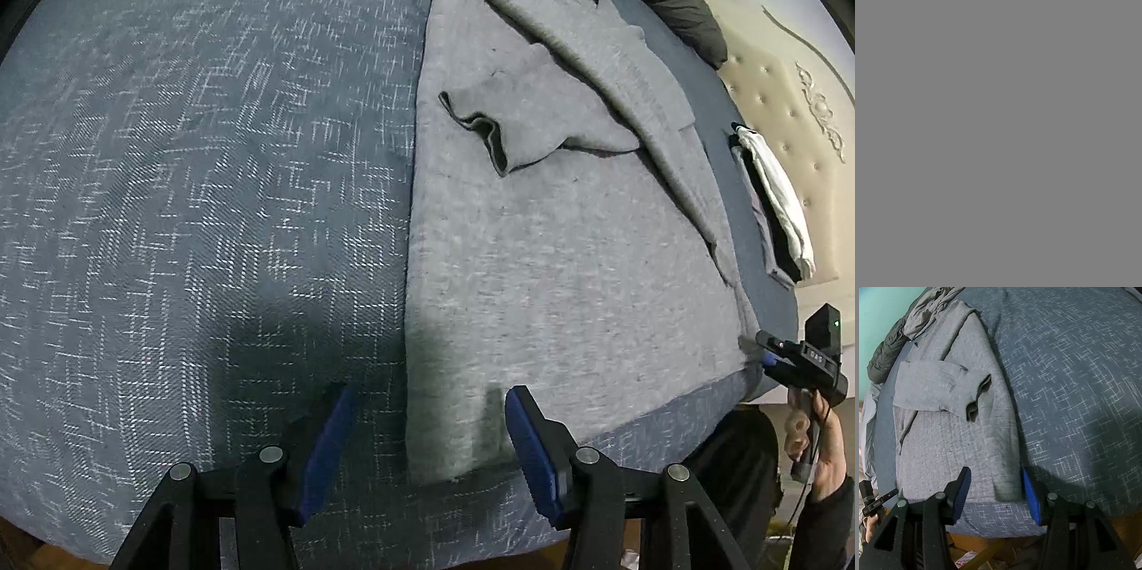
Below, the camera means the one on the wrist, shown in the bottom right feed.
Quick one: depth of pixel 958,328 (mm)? around 239 millimetres
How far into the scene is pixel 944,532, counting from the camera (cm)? around 4.8 centimetres
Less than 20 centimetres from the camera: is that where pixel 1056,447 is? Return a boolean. true
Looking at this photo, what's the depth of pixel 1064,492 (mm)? around 101 millimetres
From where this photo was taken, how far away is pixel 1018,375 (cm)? around 15.3 centimetres
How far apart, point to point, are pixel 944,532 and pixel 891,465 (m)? around 0.604 metres
